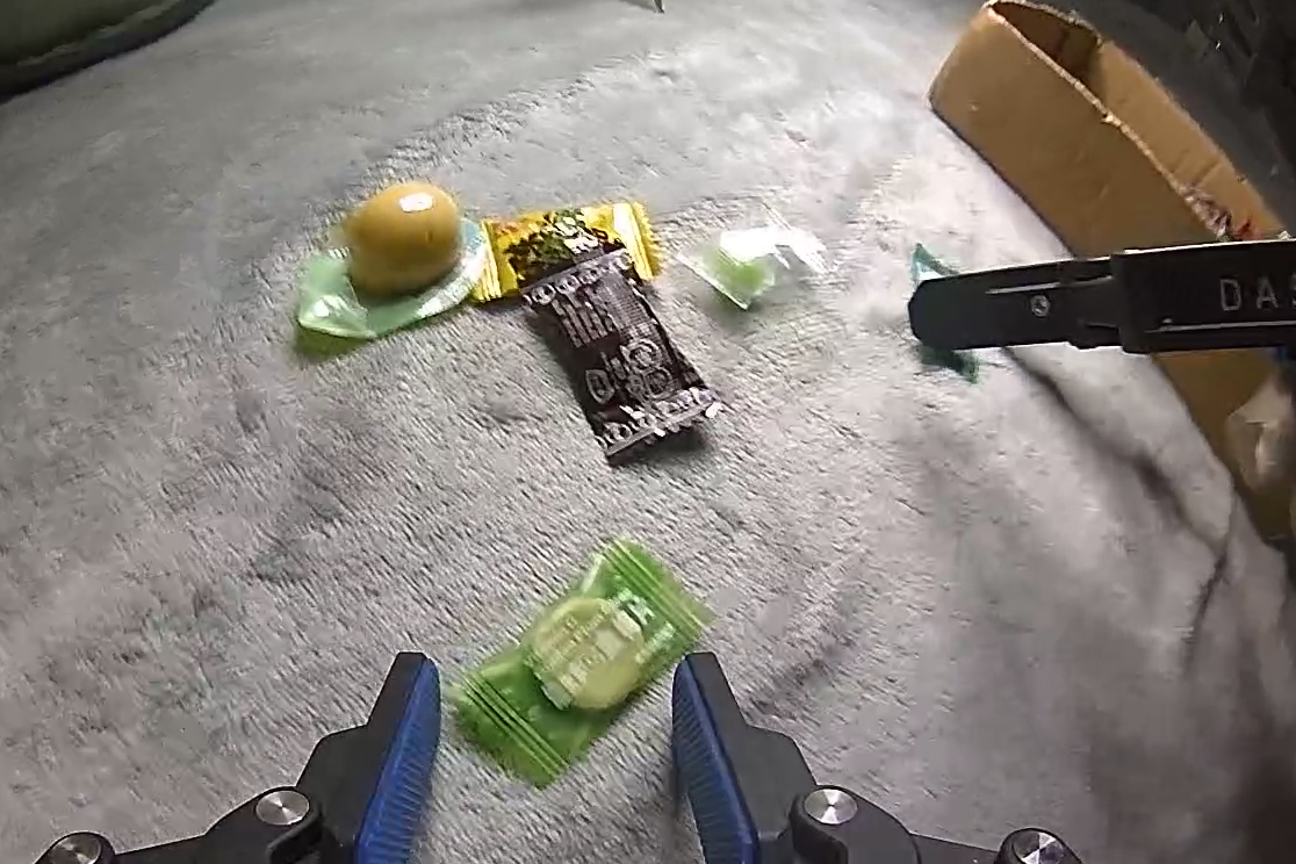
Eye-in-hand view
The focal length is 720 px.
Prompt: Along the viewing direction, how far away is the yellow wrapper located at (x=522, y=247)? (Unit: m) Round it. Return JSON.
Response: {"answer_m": 0.17}

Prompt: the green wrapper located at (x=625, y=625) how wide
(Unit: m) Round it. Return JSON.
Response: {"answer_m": 0.02}

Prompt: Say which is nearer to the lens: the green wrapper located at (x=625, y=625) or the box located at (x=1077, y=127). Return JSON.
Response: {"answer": "green wrapper"}

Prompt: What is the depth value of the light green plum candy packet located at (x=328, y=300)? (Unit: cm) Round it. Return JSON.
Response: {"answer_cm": 16}

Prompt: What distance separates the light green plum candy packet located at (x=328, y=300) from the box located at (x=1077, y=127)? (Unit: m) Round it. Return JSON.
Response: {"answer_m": 0.28}

